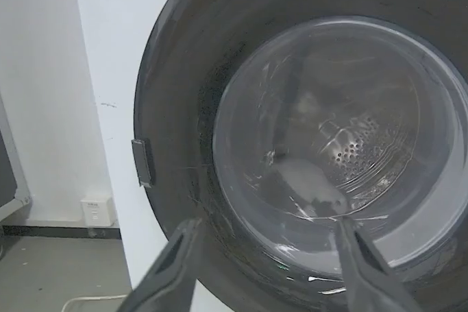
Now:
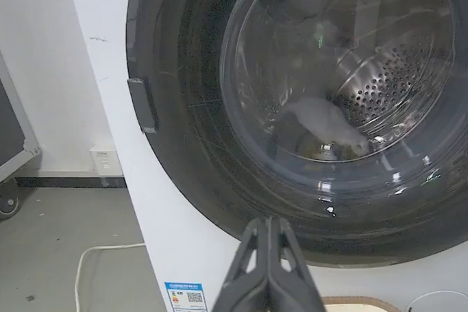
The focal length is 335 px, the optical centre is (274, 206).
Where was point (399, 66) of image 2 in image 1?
[373, 133]
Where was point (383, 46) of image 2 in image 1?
[358, 117]
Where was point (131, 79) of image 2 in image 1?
[135, 140]
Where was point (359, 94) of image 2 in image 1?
[339, 157]
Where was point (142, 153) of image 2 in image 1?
[139, 205]
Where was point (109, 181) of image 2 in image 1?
[97, 231]
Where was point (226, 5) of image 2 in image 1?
[223, 83]
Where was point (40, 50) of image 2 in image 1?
[43, 107]
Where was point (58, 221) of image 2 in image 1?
[42, 270]
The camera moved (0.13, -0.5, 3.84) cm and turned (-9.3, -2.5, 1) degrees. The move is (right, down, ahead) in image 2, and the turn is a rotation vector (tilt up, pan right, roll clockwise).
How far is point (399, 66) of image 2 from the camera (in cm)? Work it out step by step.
In image 1: (373, 133)
Lens distortion: small
Corrected for the turn = (373, 133) rotated by (9.3, 2.5, -1) degrees = (393, 70)
Shift in x = 393 - 399 = -6 px, too small to triangulate
Estimated depth ≈ 39.3 cm
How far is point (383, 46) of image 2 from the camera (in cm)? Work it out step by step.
In image 1: (358, 117)
Lens distortion: small
Corrected for the turn = (358, 117) rotated by (9.3, 2.5, -1) degrees = (377, 52)
Shift in x = 377 - 383 = -6 px, too small to triangulate
Estimated depth ≈ 38.3 cm
